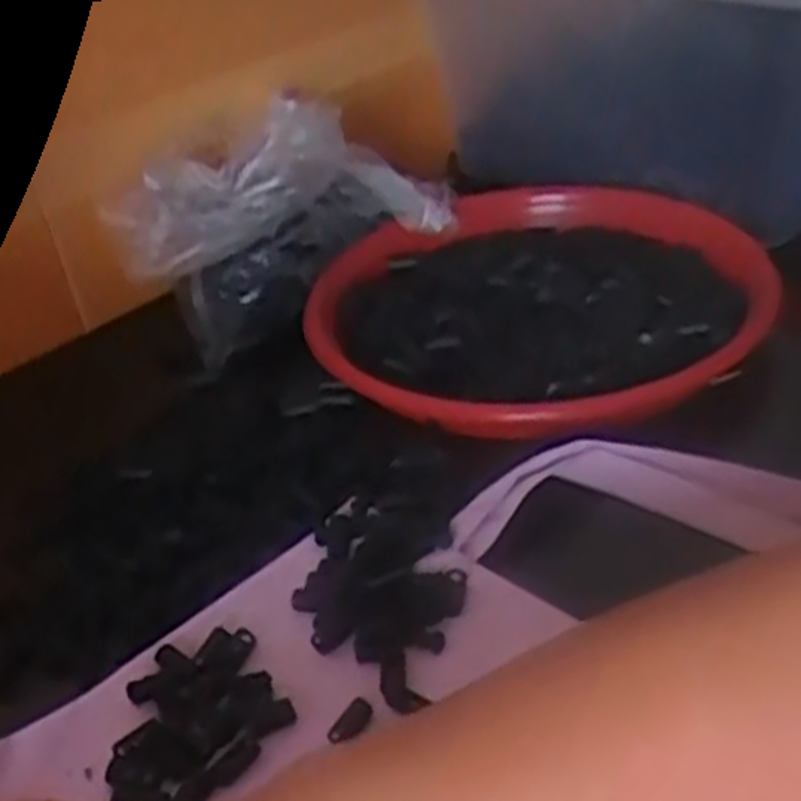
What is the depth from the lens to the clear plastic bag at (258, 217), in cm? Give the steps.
Edge pixels: (193, 340), (446, 184)
Actual size across the line of sight ~ 16.4 cm
Size in the image = sqrt((446 - 193)**2 + (340 - 184)**2) = 297 px
Focal length ~ 1100 px
Depth = focal length * actual size / size in the image = 1100 * 16.4 / 297 = 60.7 cm
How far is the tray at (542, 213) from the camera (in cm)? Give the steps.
Edge pixels: (308, 346), (776, 268)
Actual size across the line of sight ~ 24.4 cm
Size in the image = sqrt((776 - 308)**2 + (346 - 268)**2) = 474 px
Depth = focal length * actual size / size in the image = 1100 * 24.4 / 474 = 56.6 cm
